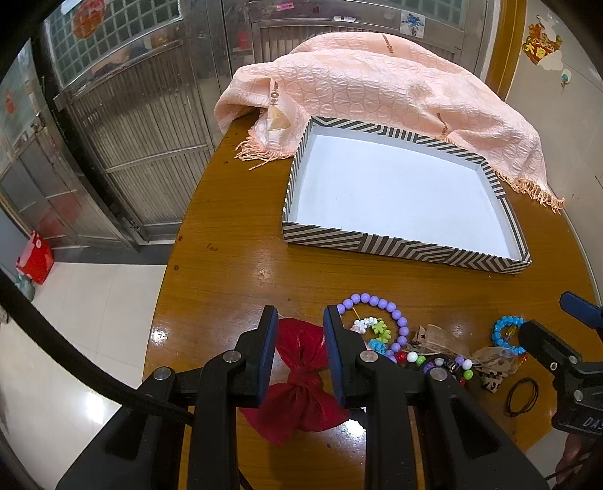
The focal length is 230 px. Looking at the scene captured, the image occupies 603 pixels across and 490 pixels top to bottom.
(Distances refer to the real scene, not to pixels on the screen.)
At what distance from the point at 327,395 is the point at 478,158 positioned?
0.45 meters

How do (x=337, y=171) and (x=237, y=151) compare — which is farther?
(x=237, y=151)

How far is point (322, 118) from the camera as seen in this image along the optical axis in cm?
32.6

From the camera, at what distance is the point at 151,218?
3.602 feet

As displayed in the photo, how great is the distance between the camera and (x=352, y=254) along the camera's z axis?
245 mm

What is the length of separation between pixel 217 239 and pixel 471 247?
0.32m

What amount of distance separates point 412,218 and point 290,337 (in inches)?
8.14

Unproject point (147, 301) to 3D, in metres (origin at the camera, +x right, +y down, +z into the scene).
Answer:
(-0.853, 0.265, 1.048)

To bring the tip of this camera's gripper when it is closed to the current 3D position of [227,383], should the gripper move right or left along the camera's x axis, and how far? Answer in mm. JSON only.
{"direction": "left", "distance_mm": 24}

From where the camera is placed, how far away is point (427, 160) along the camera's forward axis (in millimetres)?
333

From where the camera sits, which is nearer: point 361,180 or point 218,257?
point 218,257

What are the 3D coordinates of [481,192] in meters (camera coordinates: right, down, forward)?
(0.311, -0.106, 0.303)

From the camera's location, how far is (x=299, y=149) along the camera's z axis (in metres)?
0.28

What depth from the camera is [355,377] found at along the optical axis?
0.235ft

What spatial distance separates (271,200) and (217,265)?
0.11m

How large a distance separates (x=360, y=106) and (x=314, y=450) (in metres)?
0.49

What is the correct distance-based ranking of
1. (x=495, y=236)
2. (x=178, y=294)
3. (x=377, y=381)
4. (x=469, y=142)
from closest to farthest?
1. (x=377, y=381)
2. (x=178, y=294)
3. (x=495, y=236)
4. (x=469, y=142)

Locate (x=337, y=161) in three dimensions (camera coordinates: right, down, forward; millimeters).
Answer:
(51, -135, 320)

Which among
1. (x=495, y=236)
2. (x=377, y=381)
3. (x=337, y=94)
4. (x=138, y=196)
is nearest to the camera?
(x=377, y=381)

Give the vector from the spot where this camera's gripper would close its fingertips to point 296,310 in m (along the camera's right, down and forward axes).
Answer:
(-0.005, 0.019, 0.083)

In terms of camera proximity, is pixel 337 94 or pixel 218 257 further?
pixel 337 94

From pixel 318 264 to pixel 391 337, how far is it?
0.10 metres

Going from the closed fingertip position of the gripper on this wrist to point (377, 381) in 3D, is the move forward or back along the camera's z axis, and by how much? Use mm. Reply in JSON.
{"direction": "back", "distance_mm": 67}

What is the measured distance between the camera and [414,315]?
206 millimetres

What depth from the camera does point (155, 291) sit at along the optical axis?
3.539 ft

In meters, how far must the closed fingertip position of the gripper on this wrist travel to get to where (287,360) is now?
0.07

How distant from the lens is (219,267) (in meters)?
0.24
